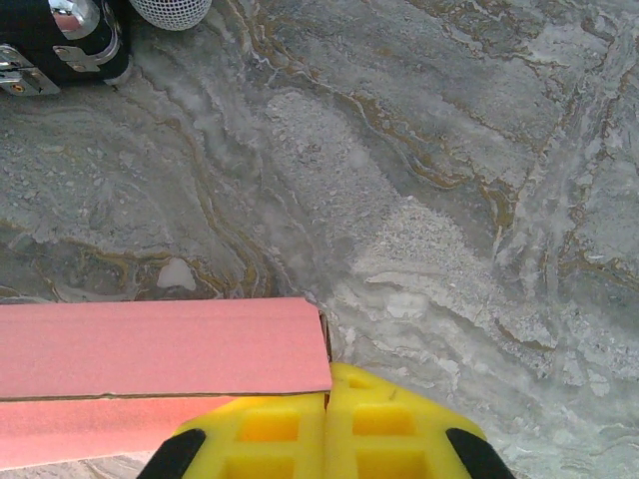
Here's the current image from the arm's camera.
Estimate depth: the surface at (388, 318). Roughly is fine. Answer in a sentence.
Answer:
From where the picture was taken, the surface at (388, 318) is about 23cm away.
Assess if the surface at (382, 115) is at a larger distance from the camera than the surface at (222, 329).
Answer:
yep
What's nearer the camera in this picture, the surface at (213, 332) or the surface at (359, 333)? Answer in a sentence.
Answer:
Weighing the surface at (213, 332) against the surface at (359, 333) for camera distance, the nearer is the surface at (213, 332).
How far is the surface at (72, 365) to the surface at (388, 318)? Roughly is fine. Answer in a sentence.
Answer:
The segment joining the surface at (72, 365) and the surface at (388, 318) has a length of 18cm.
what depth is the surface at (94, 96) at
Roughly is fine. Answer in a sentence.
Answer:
Seen from the camera, the surface at (94, 96) lies at a depth of 23cm.
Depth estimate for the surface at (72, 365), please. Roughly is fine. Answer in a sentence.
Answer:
The surface at (72, 365) has a depth from the camera of 8cm.
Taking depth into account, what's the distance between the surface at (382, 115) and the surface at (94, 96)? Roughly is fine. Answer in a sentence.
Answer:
Between the surface at (382, 115) and the surface at (94, 96), the distance is 18cm.
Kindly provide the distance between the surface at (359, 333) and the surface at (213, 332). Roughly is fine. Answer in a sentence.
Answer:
The 3D distance between the surface at (359, 333) and the surface at (213, 332) comes to 15cm.
